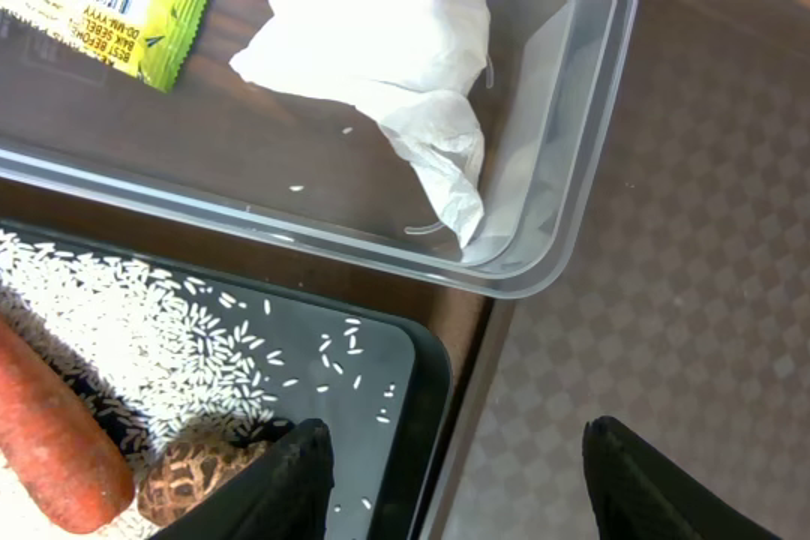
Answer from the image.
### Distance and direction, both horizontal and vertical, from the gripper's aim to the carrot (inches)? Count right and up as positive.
[-5.7, -2.6]

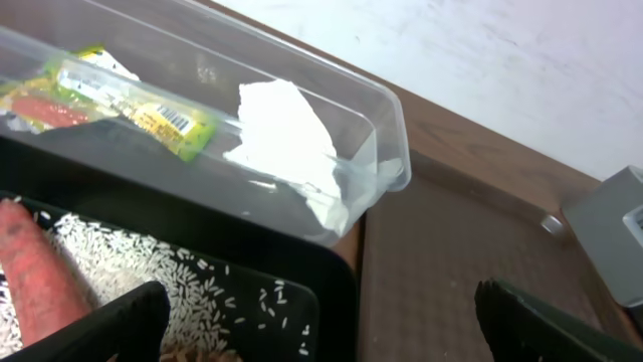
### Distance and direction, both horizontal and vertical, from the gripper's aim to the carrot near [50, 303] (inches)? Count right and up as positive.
[-5.0, -1.8]

